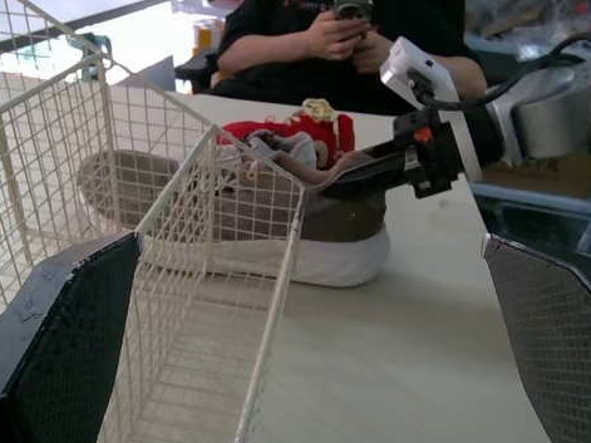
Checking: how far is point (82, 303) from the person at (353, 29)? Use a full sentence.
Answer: The 3D distance between point (82, 303) and the person at (353, 29) comes to 93.1cm.
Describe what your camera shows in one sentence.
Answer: A second robot arm's gripper reaches toward a brown shoe with a white sole and some red fabric on a pale table, next to a white wire basket, while a person in dark clothing holds a device in the background.
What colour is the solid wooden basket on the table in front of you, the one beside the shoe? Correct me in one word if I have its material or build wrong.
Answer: Wire
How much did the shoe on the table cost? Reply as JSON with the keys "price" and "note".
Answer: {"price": null, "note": "The shoe's price can't be told from the photo."}
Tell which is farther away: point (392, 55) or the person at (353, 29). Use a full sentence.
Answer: Depth comparison of point (392, 55) and the person at (353, 29): the farther is the person at (353, 29).
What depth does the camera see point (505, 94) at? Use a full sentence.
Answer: The depth at point (505, 94) is 35.0cm.
